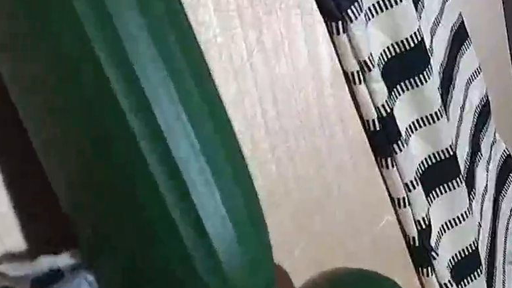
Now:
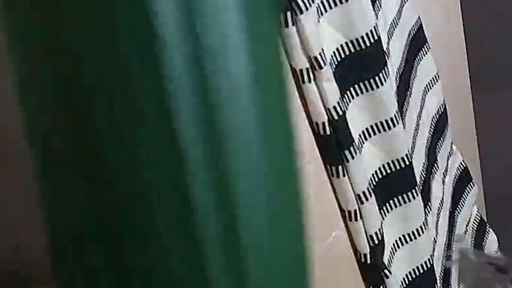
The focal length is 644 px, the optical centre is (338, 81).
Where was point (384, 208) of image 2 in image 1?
[431, 195]
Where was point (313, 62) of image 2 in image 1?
[362, 65]
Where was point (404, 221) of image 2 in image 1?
[449, 207]
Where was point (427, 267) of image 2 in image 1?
[472, 249]
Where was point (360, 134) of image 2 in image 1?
[407, 128]
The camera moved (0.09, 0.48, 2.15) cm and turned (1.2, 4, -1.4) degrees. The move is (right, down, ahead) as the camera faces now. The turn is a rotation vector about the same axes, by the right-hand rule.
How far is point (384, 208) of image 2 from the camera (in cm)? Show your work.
In image 1: (431, 195)
Lens distortion: small
Without the rotation = (431, 195) rotated by (-1.2, -4, 1.4) degrees = (383, 210)
Shift in y = 210 - 208 = 2 px, too small to triangulate
Estimated depth: about 25.6 cm
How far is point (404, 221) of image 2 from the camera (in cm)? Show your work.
In image 1: (449, 207)
Lens distortion: small
Without the rotation = (449, 207) rotated by (-1.2, -4, 1.4) degrees = (400, 222)
Shift in x = 400 - 404 = -4 px, too small to triangulate
Estimated depth: about 26.5 cm
